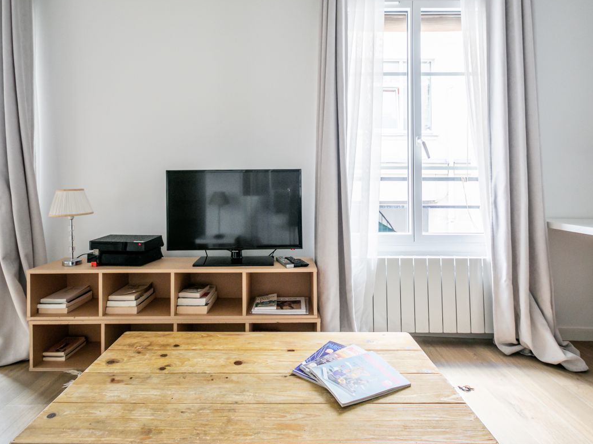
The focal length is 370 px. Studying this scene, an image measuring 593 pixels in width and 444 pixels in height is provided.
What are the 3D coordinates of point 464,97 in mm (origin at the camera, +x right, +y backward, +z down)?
(1132, -2526, -842)

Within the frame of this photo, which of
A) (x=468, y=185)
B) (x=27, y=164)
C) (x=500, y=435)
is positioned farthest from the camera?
(x=468, y=185)

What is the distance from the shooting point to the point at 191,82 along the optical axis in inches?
91.6

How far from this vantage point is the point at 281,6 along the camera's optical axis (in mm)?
2317

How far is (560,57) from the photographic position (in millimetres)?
2447

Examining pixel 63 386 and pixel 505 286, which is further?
pixel 505 286

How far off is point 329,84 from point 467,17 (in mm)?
991

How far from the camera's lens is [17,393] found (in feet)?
5.87

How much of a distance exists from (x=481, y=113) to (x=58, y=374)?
2.90 metres

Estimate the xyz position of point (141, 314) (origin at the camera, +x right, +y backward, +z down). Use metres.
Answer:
(-0.87, -2.02, 0.52)

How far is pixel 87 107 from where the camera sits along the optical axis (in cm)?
230

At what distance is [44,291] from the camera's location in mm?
2074

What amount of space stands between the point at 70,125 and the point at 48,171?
0.33 metres

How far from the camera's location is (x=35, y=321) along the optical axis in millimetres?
1951

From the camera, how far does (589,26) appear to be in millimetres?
2442

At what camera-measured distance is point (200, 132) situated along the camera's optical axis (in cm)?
235

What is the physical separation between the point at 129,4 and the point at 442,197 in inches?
95.4

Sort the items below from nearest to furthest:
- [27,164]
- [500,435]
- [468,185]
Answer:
[500,435], [27,164], [468,185]

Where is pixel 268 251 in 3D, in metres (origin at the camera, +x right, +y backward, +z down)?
(-0.19, -2.46, 0.19)

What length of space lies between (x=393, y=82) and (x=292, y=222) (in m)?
1.22

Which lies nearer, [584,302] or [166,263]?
[166,263]

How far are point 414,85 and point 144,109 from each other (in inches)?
70.7

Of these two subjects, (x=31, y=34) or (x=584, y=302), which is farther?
(x=584, y=302)
